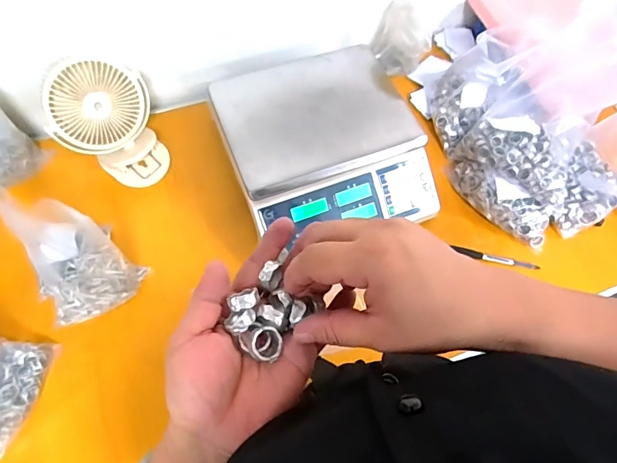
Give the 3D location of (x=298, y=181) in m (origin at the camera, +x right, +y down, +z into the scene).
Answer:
(-0.014, -0.073, 0.587)

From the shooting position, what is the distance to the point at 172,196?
2.202 ft

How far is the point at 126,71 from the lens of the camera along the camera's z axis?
1.961 feet

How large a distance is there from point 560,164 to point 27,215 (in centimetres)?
75.2

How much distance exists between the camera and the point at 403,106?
626mm

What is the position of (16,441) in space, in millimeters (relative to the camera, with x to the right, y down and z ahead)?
(-360, 258, 498)

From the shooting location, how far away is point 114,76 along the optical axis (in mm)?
586

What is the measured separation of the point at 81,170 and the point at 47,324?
0.258 metres

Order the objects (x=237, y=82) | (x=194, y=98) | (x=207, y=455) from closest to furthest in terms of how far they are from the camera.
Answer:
(x=207, y=455) → (x=237, y=82) → (x=194, y=98)

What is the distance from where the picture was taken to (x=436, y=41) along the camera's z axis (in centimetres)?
82.8

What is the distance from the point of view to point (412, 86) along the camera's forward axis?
31.06 inches

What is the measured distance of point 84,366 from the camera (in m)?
0.557

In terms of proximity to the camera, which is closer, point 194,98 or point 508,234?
point 508,234

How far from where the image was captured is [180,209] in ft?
2.172

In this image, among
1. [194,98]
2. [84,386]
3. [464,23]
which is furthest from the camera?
[464,23]

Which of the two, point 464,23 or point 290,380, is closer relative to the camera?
point 290,380

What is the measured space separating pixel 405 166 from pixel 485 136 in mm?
140

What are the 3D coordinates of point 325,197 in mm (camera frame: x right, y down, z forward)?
(26, -51, 607)

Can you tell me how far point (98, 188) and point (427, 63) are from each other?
2.165ft

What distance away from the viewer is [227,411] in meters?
0.228

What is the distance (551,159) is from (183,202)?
57.9 centimetres

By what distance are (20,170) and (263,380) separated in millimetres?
607

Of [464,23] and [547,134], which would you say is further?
[464,23]
